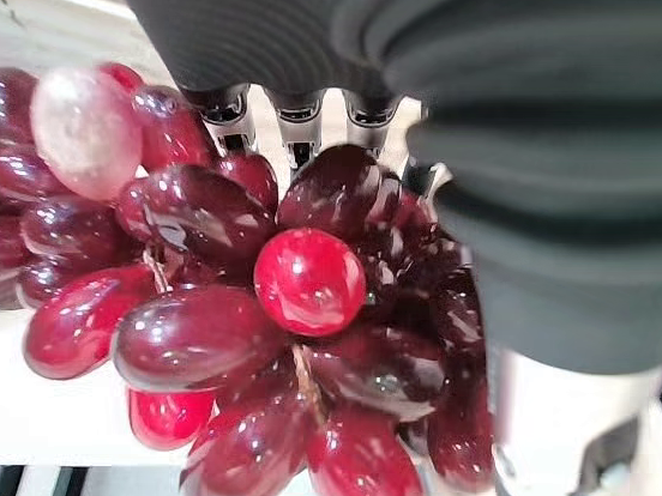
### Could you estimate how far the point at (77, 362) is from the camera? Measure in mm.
100 millimetres

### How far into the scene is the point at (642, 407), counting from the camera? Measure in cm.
6.5 centimetres

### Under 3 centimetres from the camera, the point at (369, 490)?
no

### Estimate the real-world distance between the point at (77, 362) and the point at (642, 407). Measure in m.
0.130 metres

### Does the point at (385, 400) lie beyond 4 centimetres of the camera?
yes

